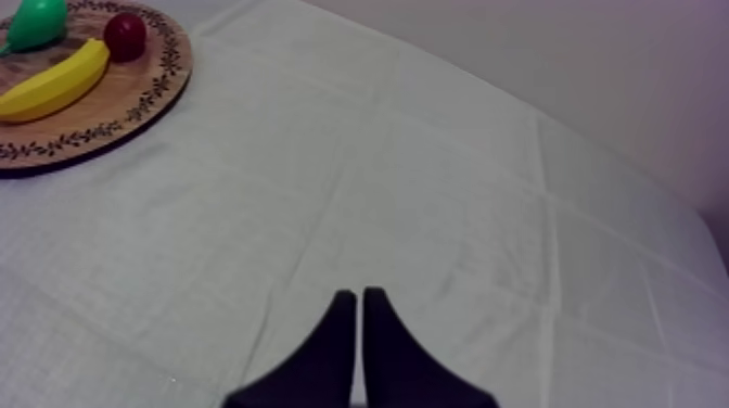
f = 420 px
### At which pixel can you see a plain pale wall, and how far away, in m?
[608, 66], 0.533 m

